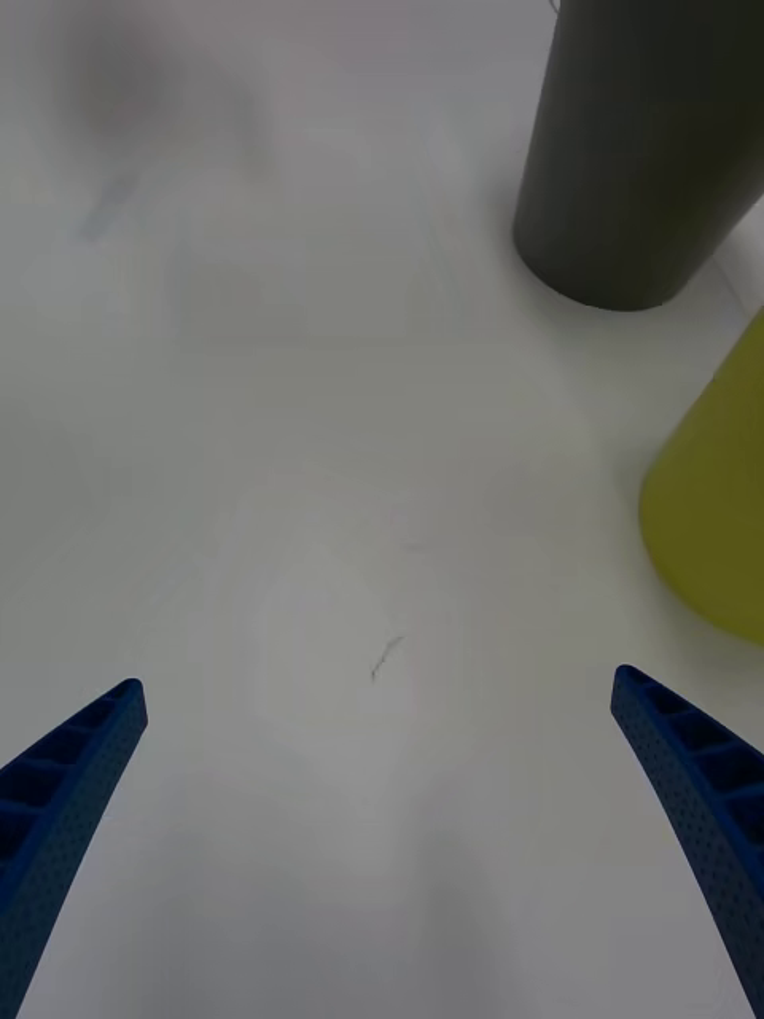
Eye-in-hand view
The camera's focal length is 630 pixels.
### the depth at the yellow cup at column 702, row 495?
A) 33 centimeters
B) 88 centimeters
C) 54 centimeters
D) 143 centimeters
A

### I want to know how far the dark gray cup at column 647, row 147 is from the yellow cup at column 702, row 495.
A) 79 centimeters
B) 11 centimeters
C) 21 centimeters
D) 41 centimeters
C

